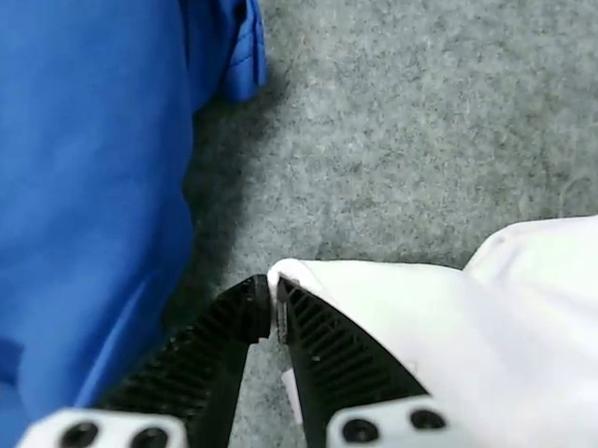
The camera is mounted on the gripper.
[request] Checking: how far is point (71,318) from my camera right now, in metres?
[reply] Close to 0.105 m.
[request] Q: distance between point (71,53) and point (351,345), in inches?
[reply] Around 3.5 in.
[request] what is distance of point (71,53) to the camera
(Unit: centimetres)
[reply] It's roughly 9.4 cm from the lens.
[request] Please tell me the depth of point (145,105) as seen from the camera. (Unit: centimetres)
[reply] It's roughly 10.2 cm from the lens.
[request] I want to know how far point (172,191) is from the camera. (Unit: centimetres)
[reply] About 11.3 cm from the camera.
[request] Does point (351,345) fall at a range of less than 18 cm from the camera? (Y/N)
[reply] Y
